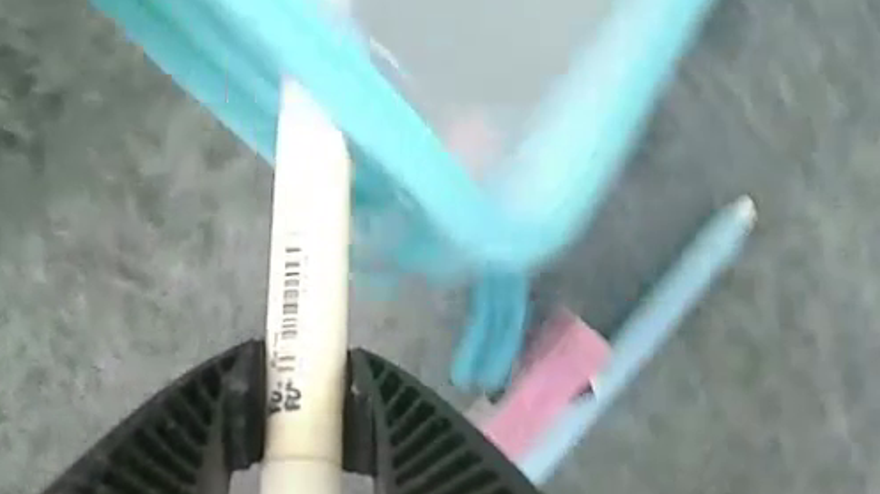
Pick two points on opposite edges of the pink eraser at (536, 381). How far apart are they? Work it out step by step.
True span: about 1.7 cm
Edge pixels: (520, 368), (566, 405)
Span in pixels = sqrt((566 - 520)^2 + (405 - 368)^2) = 59 px
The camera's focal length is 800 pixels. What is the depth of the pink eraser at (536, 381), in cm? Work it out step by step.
Distance from the camera = focal length * true span / span in pixels = 800 * 1.7 / 59 = 23.1 cm
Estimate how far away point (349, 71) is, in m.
0.148
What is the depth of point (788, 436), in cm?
26.2
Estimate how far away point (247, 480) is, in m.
0.248
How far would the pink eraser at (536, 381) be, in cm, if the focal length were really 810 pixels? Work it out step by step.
Distance from the camera = focal length * true span / span in pixels = 810 * 1.7 / 59 = 23.3 cm
